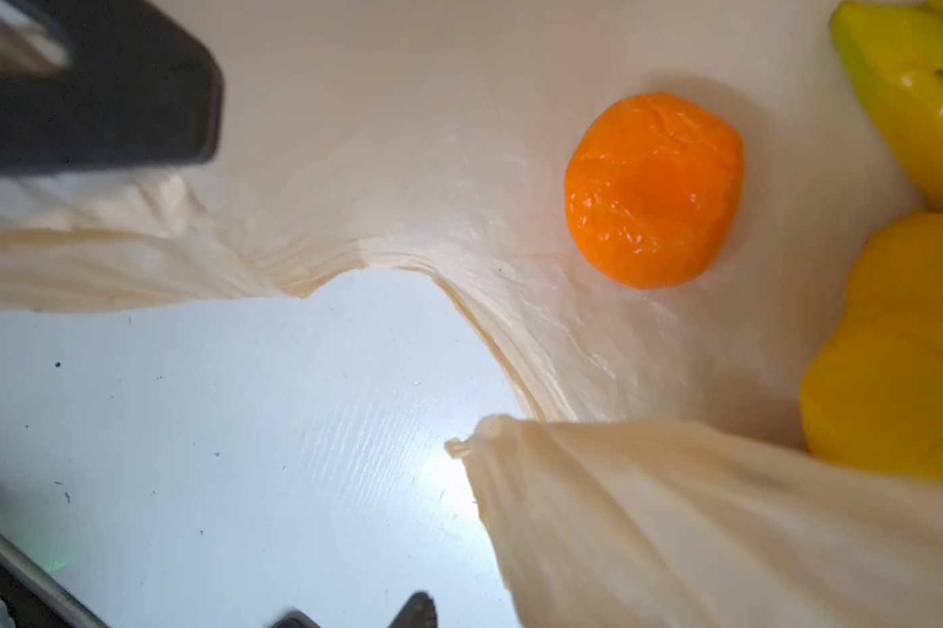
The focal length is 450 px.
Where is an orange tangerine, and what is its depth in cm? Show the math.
Pixel: (655, 190)
Endpoints: (574, 152), (729, 230)
Size in the image = √((729 - 574)² + (230 - 152)²) = 174 px
Actual size ≈ 5.6 cm
Depth = focal length · actual size / size in the image = 450 · 5.6 / 174 = 14.5 cm
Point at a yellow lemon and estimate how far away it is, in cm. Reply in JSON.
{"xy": [942, 365], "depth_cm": 11.2}
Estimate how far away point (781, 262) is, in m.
0.165
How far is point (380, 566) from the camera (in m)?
0.216
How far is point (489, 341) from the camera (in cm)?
19.6
